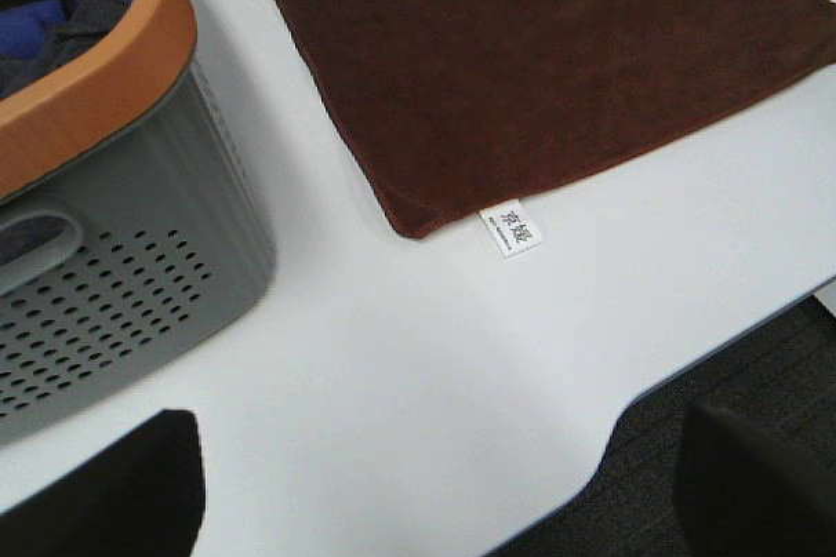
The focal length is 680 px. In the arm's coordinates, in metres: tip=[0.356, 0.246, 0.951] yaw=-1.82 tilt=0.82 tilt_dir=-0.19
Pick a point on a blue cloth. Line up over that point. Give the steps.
Blue cloth: at (25, 24)
Going straight down, the gripper lands at: (459, 555)
Error right in the image: about -0.257 m
Error up in the image: about 0.293 m
Image right, in the arm's axes = (cos(yaw), sin(yaw)) = (cos(-1.82), sin(-1.82)) = (-0.247, -0.969)
Image up, in the arm's axes = (-sin(yaw), cos(yaw)) = (0.969, -0.247)
Move = error right * image right + error up * image up = -0.257 * (-0.247, -0.969) + 0.293 * (0.969, -0.247) = (0.347, 0.177) m
New position = tip + move = (0.356, 0.246) + (0.347, 0.177) = (0.703, 0.423) m
Distance to move = sqrt(0.347^2 + 0.177^2) = 0.390 m
Lined up already (within 0.02 m)? 0.390 >= 0.02, so no
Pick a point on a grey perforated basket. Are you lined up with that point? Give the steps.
Grey perforated basket: at (135, 251)
Going straight down, the gripper lands at: (459, 555)
Error right in the image: about -0.132 m
Error up in the image: about 0.111 m
Image right, in the arm's axes = (cos(yaw), sin(yaw)) = (cos(-1.82), sin(-1.82)) = (-0.247, -0.969)
Image up, in the arm's axes = (-sin(yaw), cos(yaw)) = (0.969, -0.247)
Move = error right * image right + error up * image up = -0.132 * (-0.247, -0.969) + 0.111 * (0.969, -0.247) = (0.140, 0.100) m
New position = tip + move = (0.356, 0.246) + (0.140, 0.100) = (0.496, 0.346) m
Distance to move = sqrt(0.140^2 + 0.100^2) = 0.172 m
Lined up (within 0.02 m)? 0.172 >= 0.02, so no
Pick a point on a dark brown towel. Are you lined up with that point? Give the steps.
Dark brown towel: at (476, 93)
Going straight down, the gripper lands at: (459, 555)
Error right in the image: about 0.013 m
Error up in the image: about 0.284 m
Image right, in the arm's axes = (cos(yaw), sin(yaw)) = (cos(-1.82), sin(-1.82)) = (-0.247, -0.969)
Image up, in the arm's axes = (-sin(yaw), cos(yaw)) = (0.969, -0.247)
Move = error right * image right + error up * image up = 0.013 * (-0.247, -0.969) + 0.284 * (0.969, -0.247) = (0.272, -0.083) m
New position = tip + move = (0.356, 0.246) + (0.272, -0.083) = (0.628, 0.163) m
Distance to move = sqrt(0.272^2 + (-0.083)^2) = 0.284 m
Lined up (within 0.02 m)? 0.284 >= 0.02, so no
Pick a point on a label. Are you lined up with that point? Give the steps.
Label: at (511, 225)
Going straight down, the gripper lands at: (459, 555)
Error right in the image: about 0.032 m
Error up in the image: about 0.179 m
Image right, in the arm's axes = (cos(yaw), sin(yaw)) = (cos(-1.82), sin(-1.82)) = (-0.247, -0.969)
Image up, in the arm's axes = (-sin(yaw), cos(yaw)) = (0.969, -0.247)
Move = error right * image right + error up * image up = 0.032 * (-0.247, -0.969) + 0.179 * (0.969, -0.247) = (0.166, -0.075) m
New position = tip + move = (0.356, 0.246) + (0.166, -0.075) = (0.522, 0.171) m
Distance to move = sqrt(0.166^2 + (-0.075)^2) = 0.182 m
Lined up (within 0.02 m)? 0.182 >= 0.02, so no
